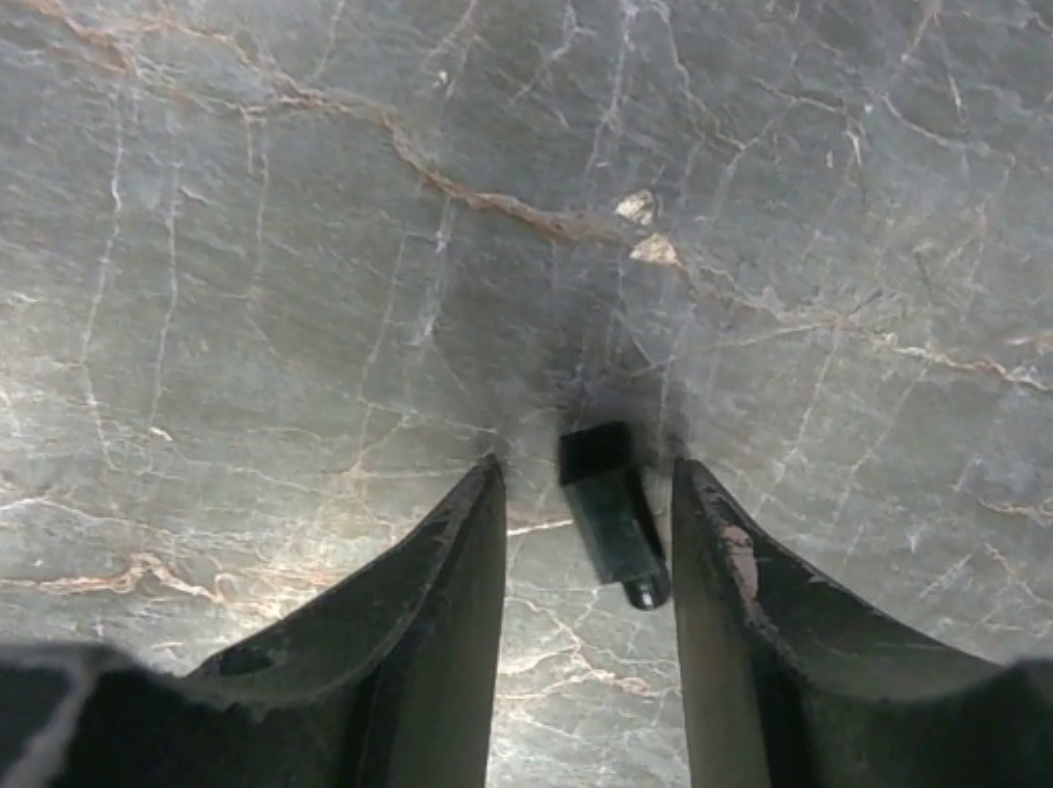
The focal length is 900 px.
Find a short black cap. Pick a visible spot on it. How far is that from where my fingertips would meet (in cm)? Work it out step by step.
Where the fingertips would meet: pixel (584, 485), depth ≈ 14.9 cm
Short black cap: pixel (614, 514), depth ≈ 14.5 cm
Forward = object depth − fingertip depth = 14.5 − 14.9 = -0.4 cm
Right of the fingertips ≈ 0.5 cm
Down from the fingertips ≈ 0.4 cm
Distance = √(forward² + right² + down²) = √((-0.4)² + 0.5² + 0.4²) = 0.8 cm
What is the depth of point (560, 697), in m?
0.181
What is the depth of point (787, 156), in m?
0.124
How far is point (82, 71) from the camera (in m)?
0.112
